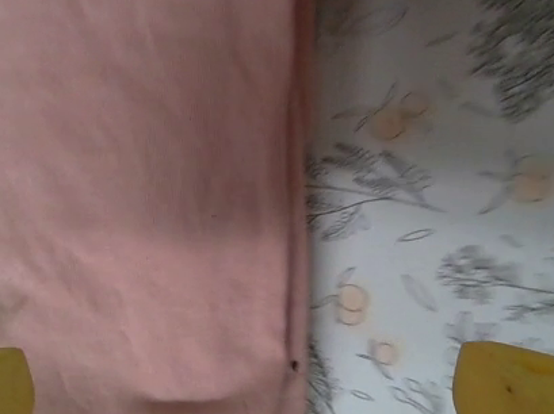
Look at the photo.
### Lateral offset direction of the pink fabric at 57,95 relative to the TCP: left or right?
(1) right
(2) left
2

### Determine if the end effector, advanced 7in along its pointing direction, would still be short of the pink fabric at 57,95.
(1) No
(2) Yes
1

